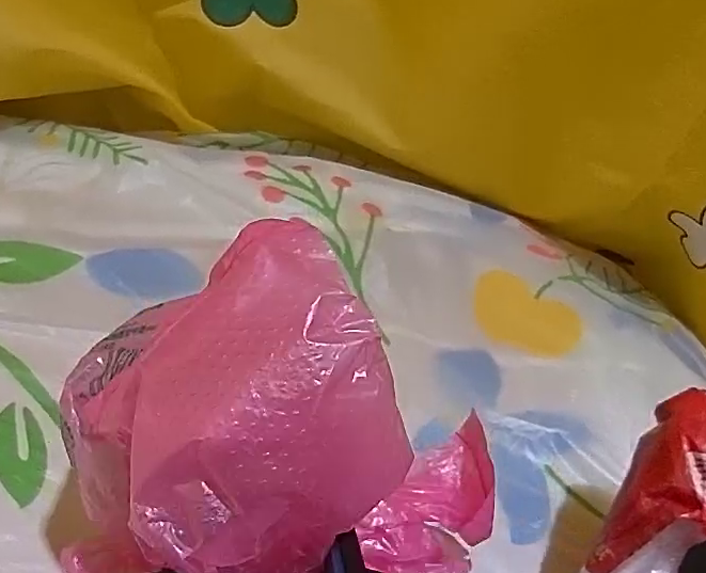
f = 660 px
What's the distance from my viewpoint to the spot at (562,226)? approx. 38.8cm
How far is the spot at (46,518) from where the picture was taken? approx. 15.0cm
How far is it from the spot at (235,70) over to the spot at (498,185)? approx. 16.4cm
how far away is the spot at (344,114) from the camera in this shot approx. 36.1cm
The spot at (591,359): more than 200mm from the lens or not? yes
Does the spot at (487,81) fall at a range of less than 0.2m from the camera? no
